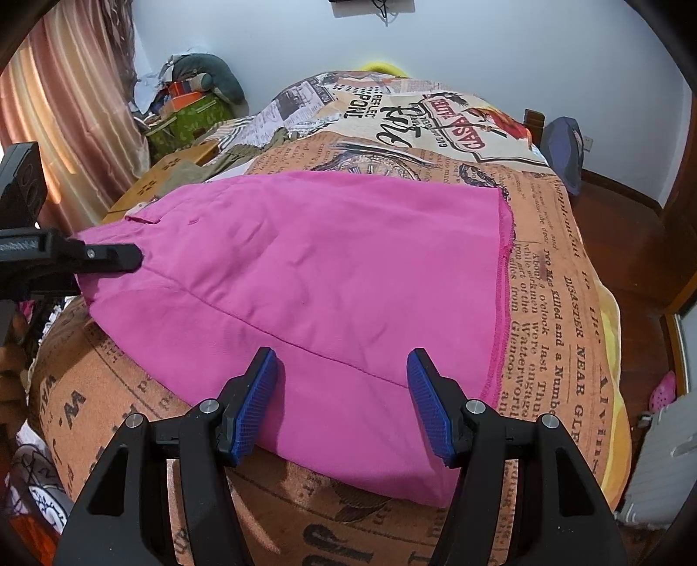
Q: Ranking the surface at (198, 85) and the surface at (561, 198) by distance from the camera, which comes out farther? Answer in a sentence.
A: Of the surface at (198, 85) and the surface at (561, 198), the one farther from the camera is the surface at (198, 85).
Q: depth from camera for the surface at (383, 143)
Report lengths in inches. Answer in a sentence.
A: The surface at (383, 143) is at a depth of 13.5 inches.
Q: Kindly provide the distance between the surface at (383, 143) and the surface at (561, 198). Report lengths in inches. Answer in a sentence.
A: The vector from the surface at (383, 143) to the surface at (561, 198) has a length of 10.2 inches.
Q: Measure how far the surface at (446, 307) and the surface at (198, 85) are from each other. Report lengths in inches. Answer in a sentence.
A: The estimated distance from the surface at (198, 85) to the surface at (446, 307) is 72.6 inches.
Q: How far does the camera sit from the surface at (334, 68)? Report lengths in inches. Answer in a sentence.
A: The range from the camera to the surface at (334, 68) is 44.3 inches.
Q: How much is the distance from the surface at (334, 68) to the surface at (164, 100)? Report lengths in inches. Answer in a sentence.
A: The straight-line distance between the surface at (334, 68) and the surface at (164, 100) is 42.9 inches.
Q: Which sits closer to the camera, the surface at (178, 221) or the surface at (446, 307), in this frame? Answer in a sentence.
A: Between the surface at (446, 307) and the surface at (178, 221), the nearer to the camera turns out to be the surface at (446, 307).
